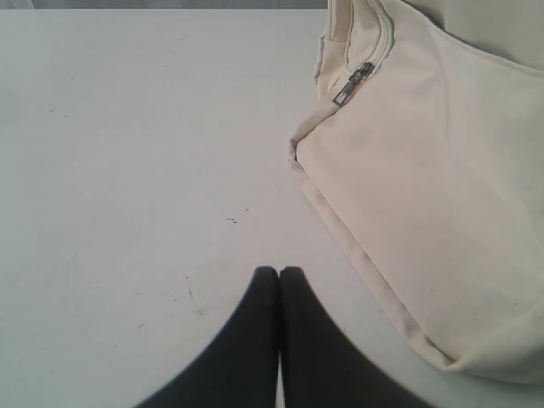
**So how far away from us is the spot at pixel (410, 276) in this picture? Use inches. Reply in plain English.**
Along the camera's viewing axis, the spot at pixel (410, 276) is 10 inches out.

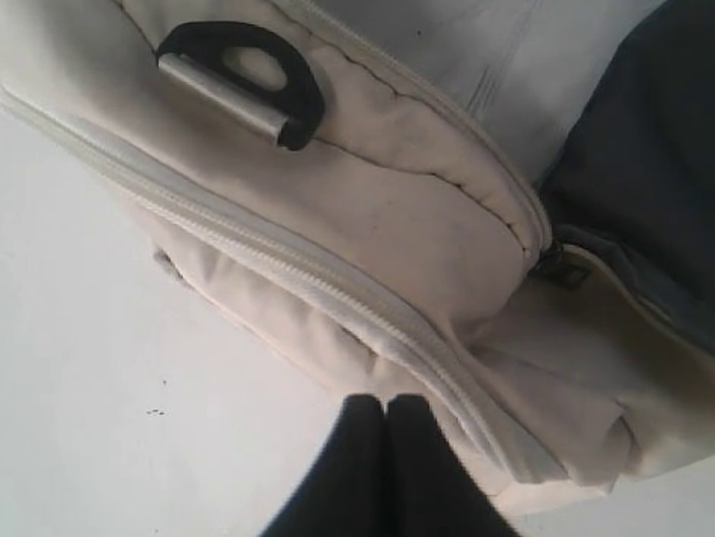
**So how far away from us is the spot at pixel (144, 79) in this picture? Use inches. Reply in plain English.**
Along the camera's viewing axis, the spot at pixel (144, 79) is 8 inches out.

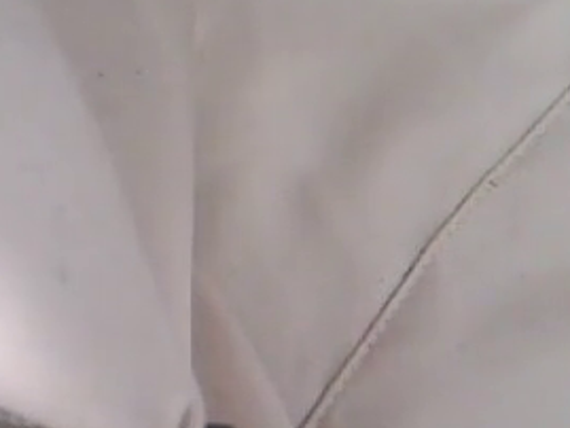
**So how far away from us is the spot at pixel (568, 333) in this picture? Use inches. Reply in plain English.**
Along the camera's viewing axis, the spot at pixel (568, 333) is 11 inches out.

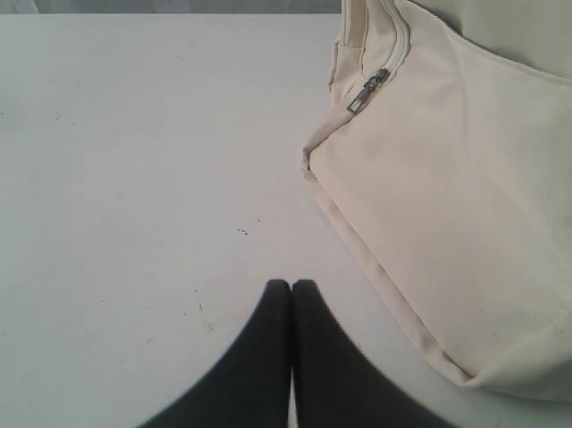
**So how far away from us is the spot at pixel (184, 143) in this picture? Use inches. Reply in plain English.**
Along the camera's viewing axis, the spot at pixel (184, 143) is 16 inches out.

